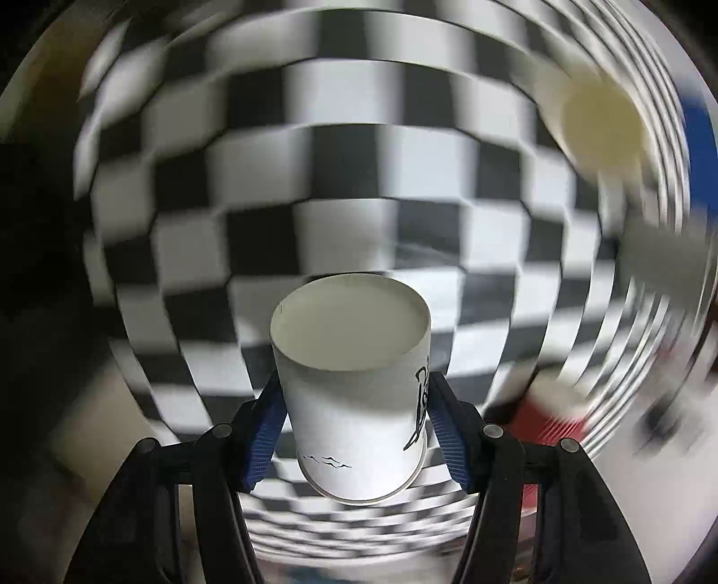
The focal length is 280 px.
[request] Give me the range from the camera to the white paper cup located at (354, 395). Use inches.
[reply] Roughly 2.9 in
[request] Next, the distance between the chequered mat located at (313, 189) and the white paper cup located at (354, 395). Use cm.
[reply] Roughly 9.9 cm
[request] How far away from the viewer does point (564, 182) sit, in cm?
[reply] Roughly 13.5 cm
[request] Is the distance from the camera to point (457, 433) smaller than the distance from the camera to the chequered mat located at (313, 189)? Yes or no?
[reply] Yes
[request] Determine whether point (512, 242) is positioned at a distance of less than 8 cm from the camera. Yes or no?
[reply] No
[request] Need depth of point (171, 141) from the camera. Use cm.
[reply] Roughly 10.3 cm
